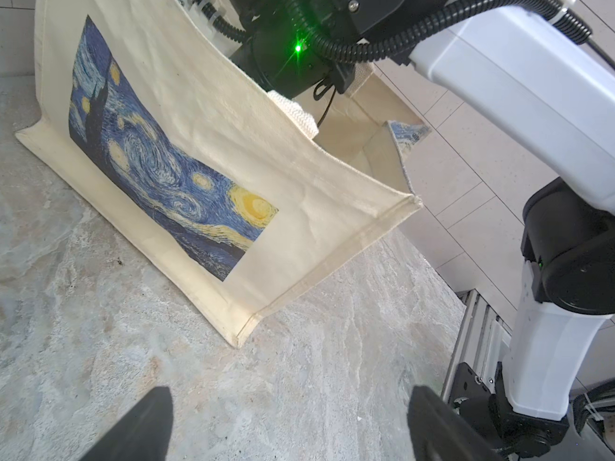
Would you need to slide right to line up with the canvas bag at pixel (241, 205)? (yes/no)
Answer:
no
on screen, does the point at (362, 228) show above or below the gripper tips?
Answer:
above
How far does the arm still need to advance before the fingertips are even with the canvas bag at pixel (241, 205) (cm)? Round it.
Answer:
18 centimeters
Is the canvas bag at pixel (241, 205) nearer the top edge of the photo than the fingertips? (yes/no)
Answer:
yes
